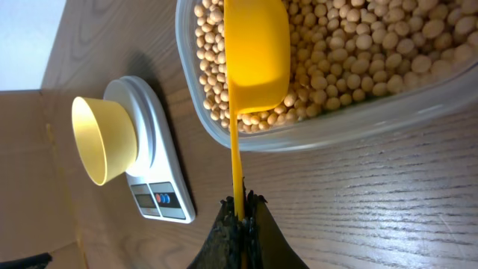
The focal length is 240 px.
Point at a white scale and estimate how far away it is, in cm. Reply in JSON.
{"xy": [157, 184], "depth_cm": 34.0}
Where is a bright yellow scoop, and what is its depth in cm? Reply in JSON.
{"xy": [269, 75], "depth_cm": 11.6}
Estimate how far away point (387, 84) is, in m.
0.106
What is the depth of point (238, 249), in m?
0.066
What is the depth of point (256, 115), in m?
0.143
